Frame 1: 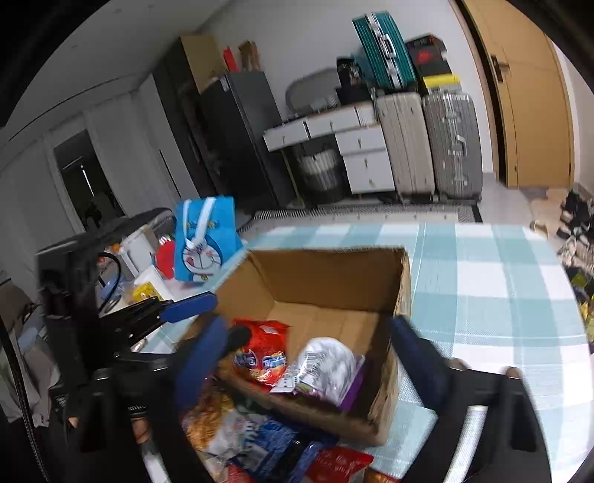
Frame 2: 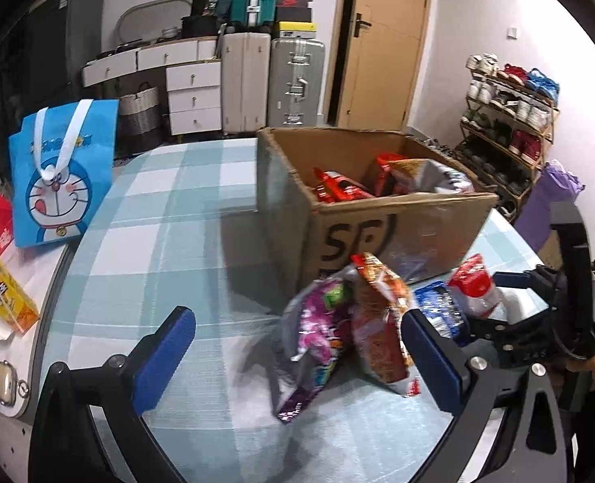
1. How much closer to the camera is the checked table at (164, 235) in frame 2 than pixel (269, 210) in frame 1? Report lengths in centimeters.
205.6
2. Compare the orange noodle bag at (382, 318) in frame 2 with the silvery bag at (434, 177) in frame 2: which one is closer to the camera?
orange noodle bag
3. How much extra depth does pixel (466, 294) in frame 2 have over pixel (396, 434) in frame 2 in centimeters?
6.2
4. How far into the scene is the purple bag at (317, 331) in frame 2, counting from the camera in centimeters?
19.0
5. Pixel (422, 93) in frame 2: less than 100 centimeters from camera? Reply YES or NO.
NO
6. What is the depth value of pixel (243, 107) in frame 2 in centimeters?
221.7
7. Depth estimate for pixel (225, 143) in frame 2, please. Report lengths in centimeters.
66.9
